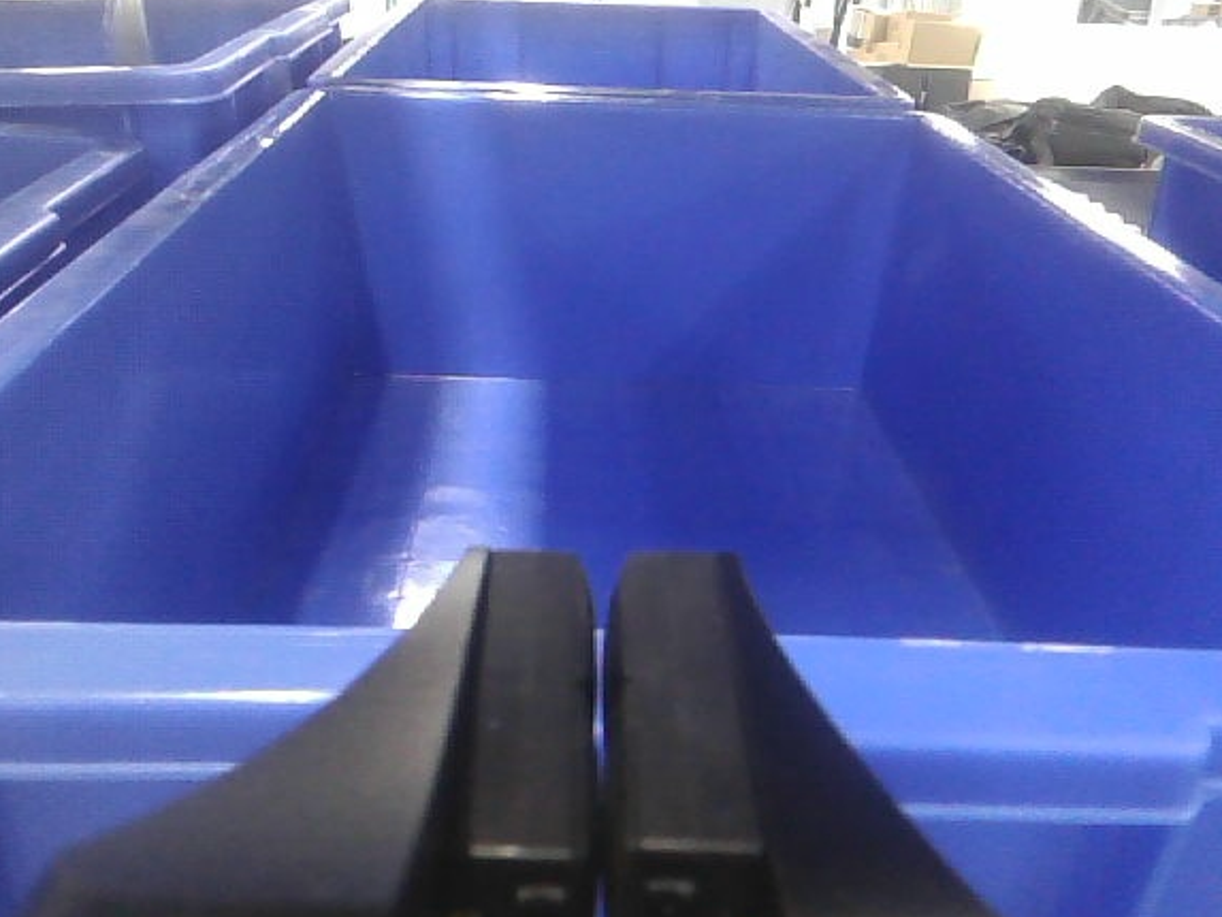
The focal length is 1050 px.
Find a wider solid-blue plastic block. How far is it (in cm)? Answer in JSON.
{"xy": [438, 39], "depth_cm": 94.0}
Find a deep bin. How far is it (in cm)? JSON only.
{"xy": [26, 52], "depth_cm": 78.4}
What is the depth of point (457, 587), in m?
0.110
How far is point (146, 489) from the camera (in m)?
0.320
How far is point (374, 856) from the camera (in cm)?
6.2
